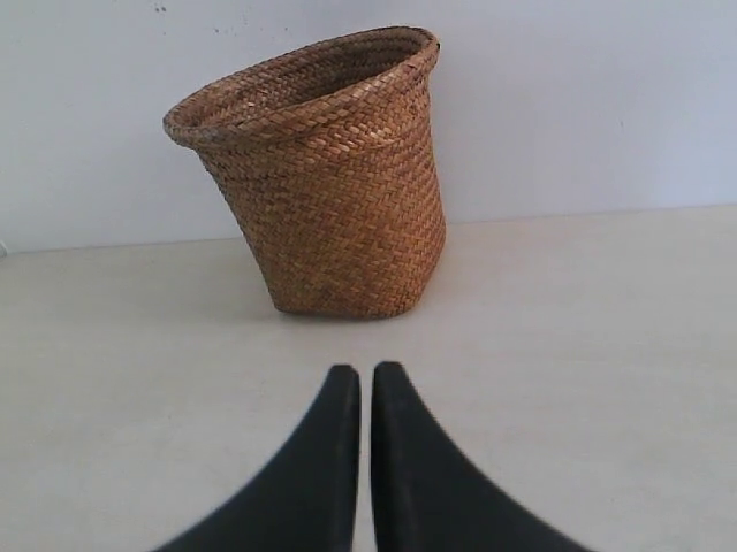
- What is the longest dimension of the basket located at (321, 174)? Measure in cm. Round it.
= 31
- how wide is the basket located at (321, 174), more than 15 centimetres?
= Yes
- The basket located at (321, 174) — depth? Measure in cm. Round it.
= 47
